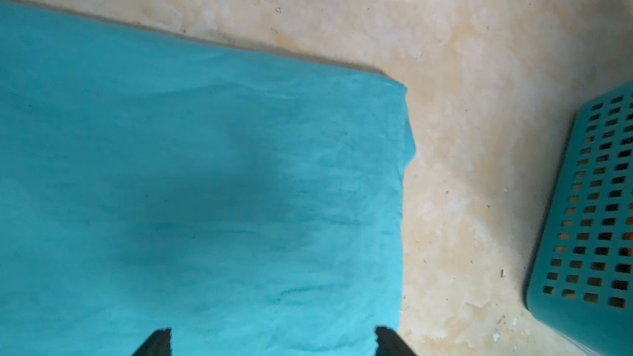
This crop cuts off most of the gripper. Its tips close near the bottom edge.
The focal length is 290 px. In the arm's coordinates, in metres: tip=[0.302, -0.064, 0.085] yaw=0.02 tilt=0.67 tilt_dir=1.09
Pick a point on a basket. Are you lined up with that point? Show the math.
Basket: at (619, 289)
Spot straight below the gripper: (242, 293)
Error right in the picture ≈ 0.238 m
Error up in the picture ≈ -0.009 m
Picture right, in the arm's axes = (cos(yaw), sin(yaw)) = (cos(0.02), sin(0.02)) = (1.000, 0.020)
Picture up, in the arm's axes = (-sin(yaw), cos(yaw)) = (-0.020, 1.000)
Move = error right × picture right + error up × picture up = 0.238 × (1.000, 0.020) + (-0.009) × (-0.020, 1.000) = (0.238, -0.004) m
Target = tip + move = (0.302, -0.064) + (0.238, -0.004) = (0.540, -0.068) m
Distance to move = √(0.238² + (-0.004)²) = 0.238 m
Lined up (within 0.02 m)? 0.238 ≥ 0.02, so no
